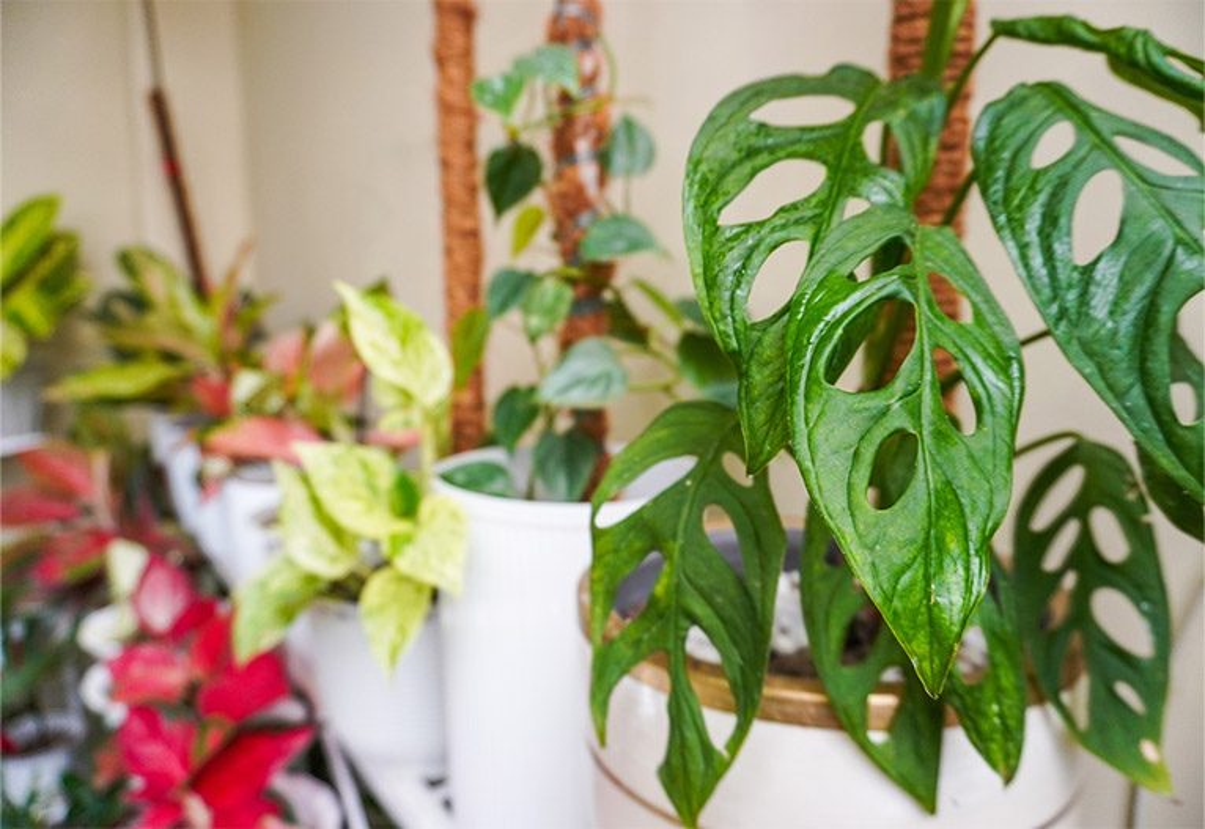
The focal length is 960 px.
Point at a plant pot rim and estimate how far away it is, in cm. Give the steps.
Position in the image: (781, 686)
Edges: (587, 644), (1068, 686)
Apparent size = sqrt((1068 - 587)^2 + (686 - 644)^2) = 483 px
Actual size ≈ 20.5 cm
Depth = focal length * actual size / apparent size = 960 * 20.5 / 483 = 40.7 cm
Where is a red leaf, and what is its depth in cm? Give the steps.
Position in the image: (247, 766)
Edges: (202, 796), (309, 727)
Apparent size = sqrt((309 - 202)^2 + (796 - 727)^2) = 127 px
Actual size ≈ 9.2 cm
Depth = focal length * actual size / apparent size = 960 * 9.2 / 127 = 69.5 cm
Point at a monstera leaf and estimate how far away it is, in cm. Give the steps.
Position in the image: (859, 425)
Edges: (878, 208), (939, 689)
Apparent size = sqrt((939 - 878)^2 + (689 - 208)^2) = 485 px
Actual size ≈ 15.5 cm
Depth = focal length * actual size / apparent size = 960 * 15.5 / 485 = 30.7 cm
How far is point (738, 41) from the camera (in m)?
0.628
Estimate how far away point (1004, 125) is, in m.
0.380
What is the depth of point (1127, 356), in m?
0.339
